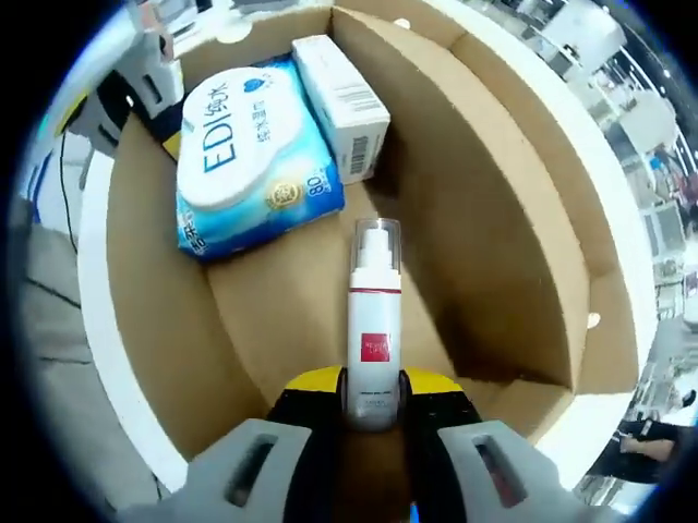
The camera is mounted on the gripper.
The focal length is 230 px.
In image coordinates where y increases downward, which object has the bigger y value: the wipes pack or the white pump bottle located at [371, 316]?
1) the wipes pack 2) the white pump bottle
2)
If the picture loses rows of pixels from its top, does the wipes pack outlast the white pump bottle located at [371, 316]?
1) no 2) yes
1)
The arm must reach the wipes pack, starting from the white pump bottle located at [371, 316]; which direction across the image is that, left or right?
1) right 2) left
2)
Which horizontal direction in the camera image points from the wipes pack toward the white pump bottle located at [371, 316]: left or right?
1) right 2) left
1)
